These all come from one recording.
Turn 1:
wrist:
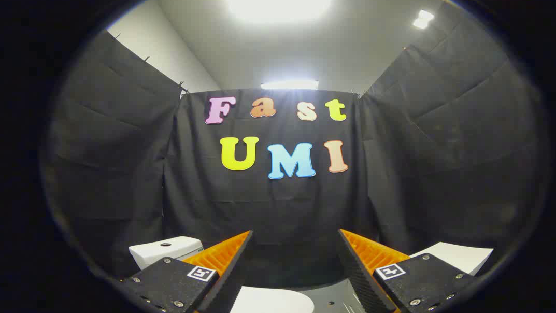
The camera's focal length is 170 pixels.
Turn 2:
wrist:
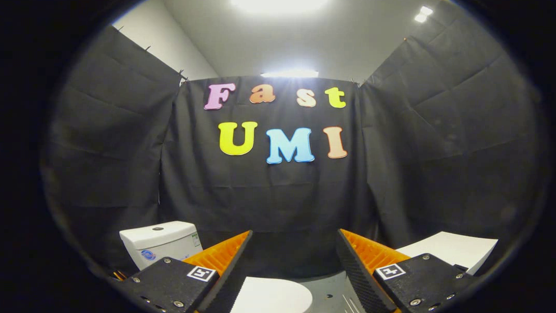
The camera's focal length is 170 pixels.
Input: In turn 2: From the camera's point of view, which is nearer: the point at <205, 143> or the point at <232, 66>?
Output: the point at <205, 143>
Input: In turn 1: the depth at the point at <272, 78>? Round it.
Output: 3.4 meters
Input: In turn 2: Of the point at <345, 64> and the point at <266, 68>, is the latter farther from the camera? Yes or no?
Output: yes
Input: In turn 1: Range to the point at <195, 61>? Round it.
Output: 2.6 meters
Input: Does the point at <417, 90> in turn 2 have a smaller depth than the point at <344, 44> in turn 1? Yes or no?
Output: yes
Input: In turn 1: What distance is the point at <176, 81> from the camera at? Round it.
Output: 2.1 meters
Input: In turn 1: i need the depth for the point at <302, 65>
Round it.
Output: 2.9 meters
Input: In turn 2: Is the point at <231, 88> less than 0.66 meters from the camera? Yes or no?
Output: no
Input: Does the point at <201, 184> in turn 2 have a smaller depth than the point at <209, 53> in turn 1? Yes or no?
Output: yes
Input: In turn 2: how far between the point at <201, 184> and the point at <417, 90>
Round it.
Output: 1.6 meters
